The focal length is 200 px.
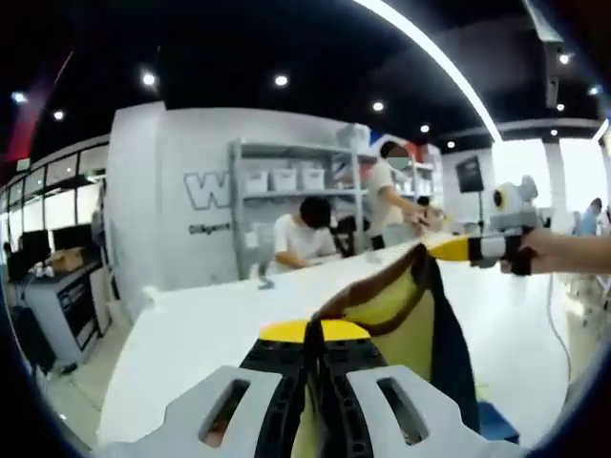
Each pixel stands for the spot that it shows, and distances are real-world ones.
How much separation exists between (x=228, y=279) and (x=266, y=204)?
43.42 inches

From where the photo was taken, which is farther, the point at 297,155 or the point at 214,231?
the point at 297,155

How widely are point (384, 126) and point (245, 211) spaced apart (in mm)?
3238

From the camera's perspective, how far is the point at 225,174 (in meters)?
2.38

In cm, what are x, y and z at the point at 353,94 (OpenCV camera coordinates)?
(69.5, -212.6, 265.3)

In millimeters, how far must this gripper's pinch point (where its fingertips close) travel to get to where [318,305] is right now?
556

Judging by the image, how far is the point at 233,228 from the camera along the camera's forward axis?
96.96 inches

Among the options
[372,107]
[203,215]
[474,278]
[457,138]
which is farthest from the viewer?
[457,138]

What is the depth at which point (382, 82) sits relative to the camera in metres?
2.31

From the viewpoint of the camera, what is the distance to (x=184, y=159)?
208.3cm

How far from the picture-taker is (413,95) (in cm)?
254.5

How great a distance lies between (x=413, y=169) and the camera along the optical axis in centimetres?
324.5

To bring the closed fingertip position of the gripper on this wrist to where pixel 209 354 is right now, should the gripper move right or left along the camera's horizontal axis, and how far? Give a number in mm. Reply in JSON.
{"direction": "left", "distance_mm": 237}

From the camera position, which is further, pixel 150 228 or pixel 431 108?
pixel 431 108

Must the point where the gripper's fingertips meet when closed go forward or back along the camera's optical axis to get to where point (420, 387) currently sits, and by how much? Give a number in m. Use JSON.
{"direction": "back", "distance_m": 0.080}

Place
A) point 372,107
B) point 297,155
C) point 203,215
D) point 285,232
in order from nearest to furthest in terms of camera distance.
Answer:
point 285,232 → point 203,215 → point 297,155 → point 372,107

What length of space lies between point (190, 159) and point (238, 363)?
249.8 cm

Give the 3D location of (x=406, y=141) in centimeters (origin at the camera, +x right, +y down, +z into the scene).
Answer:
(230.5, -209.8, 414.7)

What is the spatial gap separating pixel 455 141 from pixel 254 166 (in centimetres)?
495.2

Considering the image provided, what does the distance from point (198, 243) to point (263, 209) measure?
0.97 metres

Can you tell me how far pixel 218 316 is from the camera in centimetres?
56.7

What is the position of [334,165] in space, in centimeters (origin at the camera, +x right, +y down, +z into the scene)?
(40.5, -104.0, 318.2)

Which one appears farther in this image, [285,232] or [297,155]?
[297,155]

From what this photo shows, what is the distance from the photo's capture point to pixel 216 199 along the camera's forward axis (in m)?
2.33

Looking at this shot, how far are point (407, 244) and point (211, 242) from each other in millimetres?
2165

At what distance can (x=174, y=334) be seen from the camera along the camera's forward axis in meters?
0.43

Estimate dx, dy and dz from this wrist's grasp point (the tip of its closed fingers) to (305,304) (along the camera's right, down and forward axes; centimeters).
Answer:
(-1.0, 20.3, 52.8)
